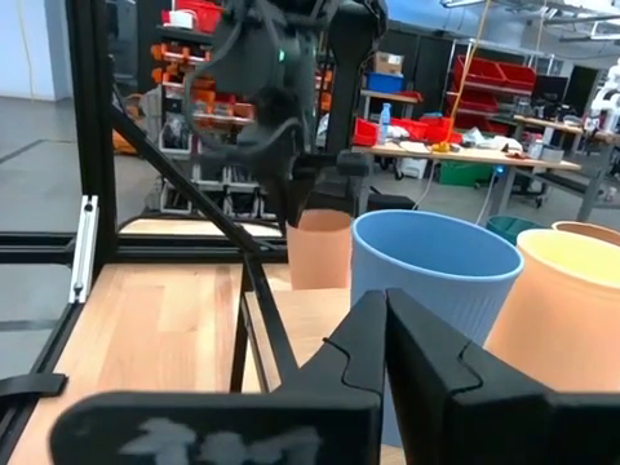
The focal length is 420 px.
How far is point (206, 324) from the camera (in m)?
0.53
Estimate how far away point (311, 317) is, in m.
0.32
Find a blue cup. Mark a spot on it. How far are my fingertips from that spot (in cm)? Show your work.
Where the fingertips would meet: at (381, 306), depth ≈ 10.9 cm
Blue cup: at (426, 253), depth ≈ 23.6 cm
Forward = object depth - fingertip depth = 23.6 - 10.9 = 12.7 cm
Right of the fingertips ≈ 3.8 cm
Down from the fingertips ≈ -0.8 cm
Straight-line distance = √(forward² + right² + down²) = √(12.7² + 3.8² + (-0.8)²) = 13.3 cm
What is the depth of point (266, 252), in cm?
69.6
